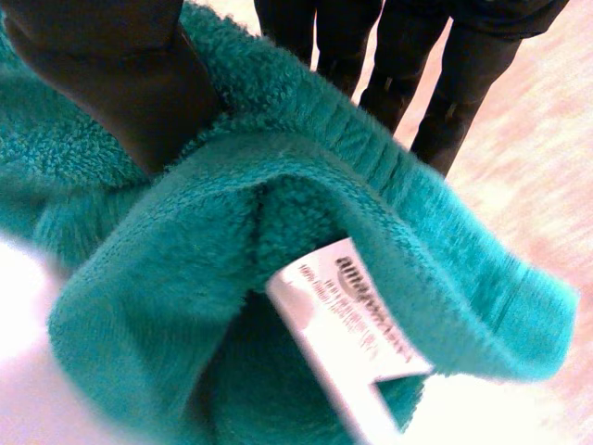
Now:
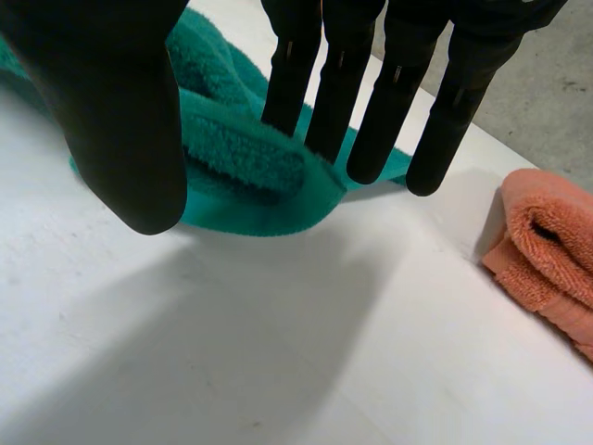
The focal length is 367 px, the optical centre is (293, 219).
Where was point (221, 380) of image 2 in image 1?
out of view
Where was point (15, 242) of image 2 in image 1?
out of view
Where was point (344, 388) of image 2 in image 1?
out of view
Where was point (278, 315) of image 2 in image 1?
out of view
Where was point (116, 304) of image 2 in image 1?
out of view
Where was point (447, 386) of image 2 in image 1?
out of view
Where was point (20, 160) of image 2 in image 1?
out of view
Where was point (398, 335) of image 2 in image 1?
out of view
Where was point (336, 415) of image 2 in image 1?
out of view
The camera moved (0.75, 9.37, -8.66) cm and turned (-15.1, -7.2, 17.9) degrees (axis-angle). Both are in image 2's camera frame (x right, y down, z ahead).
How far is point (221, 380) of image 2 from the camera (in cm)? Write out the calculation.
Same point in image 1: out of view, so can't triangulate
Estimated depth ≈ 12.4 cm
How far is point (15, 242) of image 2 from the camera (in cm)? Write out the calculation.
Same point in image 1: out of view, so can't triangulate
Estimated depth ≈ 12.8 cm
